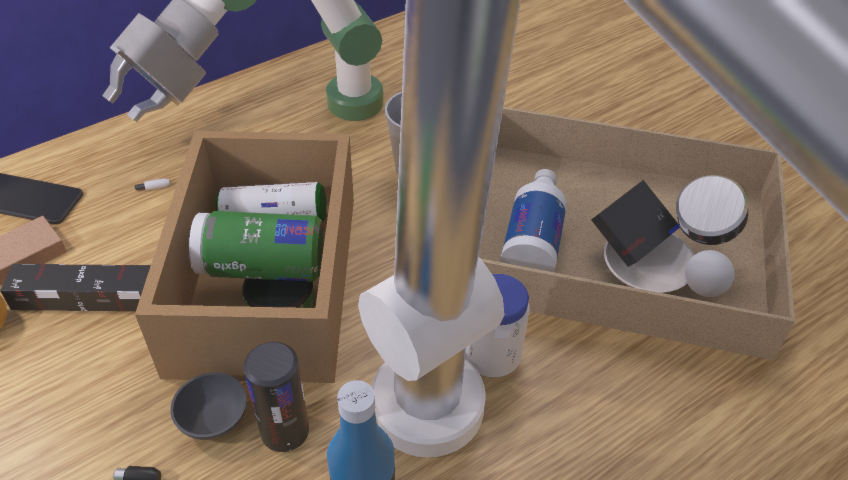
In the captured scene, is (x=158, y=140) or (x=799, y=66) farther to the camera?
(x=158, y=140)

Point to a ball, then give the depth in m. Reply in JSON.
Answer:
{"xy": [709, 273], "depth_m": 0.971}

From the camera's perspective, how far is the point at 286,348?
810 mm

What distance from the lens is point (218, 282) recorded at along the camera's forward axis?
3.402 ft

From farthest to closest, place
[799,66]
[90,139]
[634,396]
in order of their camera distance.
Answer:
[90,139] > [634,396] > [799,66]

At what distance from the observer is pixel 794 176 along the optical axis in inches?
47.06

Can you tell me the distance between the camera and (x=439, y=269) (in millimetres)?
685

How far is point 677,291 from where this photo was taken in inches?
40.89

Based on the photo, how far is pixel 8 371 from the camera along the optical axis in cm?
94.5

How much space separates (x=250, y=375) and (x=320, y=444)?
5.70 inches

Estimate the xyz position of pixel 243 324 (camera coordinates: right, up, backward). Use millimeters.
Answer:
(-190, -89, -862)

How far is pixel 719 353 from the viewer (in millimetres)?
978

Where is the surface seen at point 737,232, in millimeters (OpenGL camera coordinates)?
(386, 9, -1009)

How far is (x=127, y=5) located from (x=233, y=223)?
65.6cm

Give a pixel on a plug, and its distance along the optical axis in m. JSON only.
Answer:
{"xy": [153, 184], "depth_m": 1.147}

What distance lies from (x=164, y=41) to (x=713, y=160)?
0.77 m

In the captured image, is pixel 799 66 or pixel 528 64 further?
pixel 528 64

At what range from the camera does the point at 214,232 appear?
3.083 ft

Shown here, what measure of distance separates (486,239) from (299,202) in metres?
0.25
